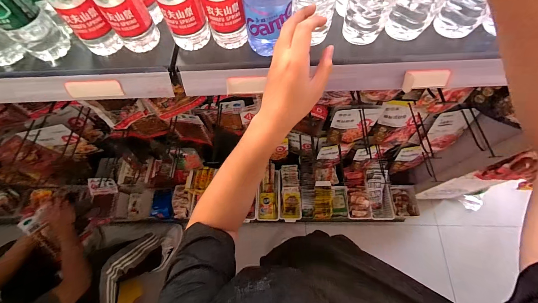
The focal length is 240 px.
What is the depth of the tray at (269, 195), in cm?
137.8
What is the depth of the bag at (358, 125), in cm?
96.3
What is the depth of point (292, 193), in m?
1.297
